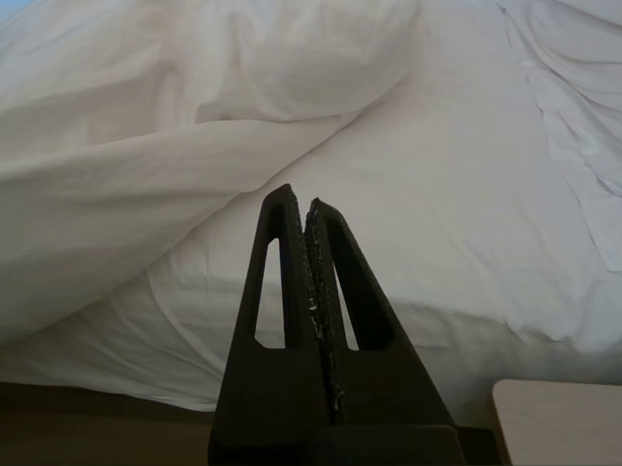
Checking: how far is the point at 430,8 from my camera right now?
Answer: 0.918 m
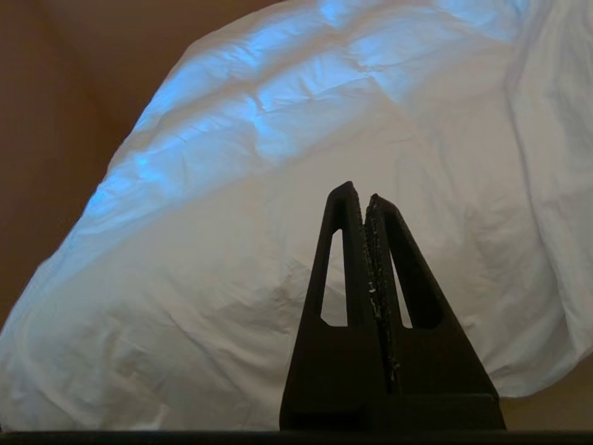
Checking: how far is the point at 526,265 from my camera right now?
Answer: 0.582 m
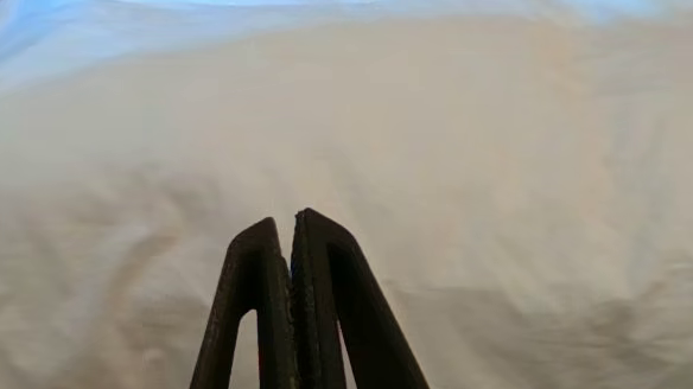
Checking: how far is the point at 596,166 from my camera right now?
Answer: 0.566 m
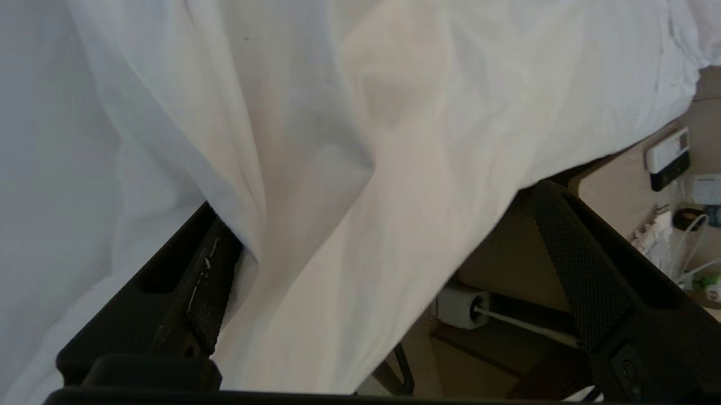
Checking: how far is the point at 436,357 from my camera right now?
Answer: 1.137 m
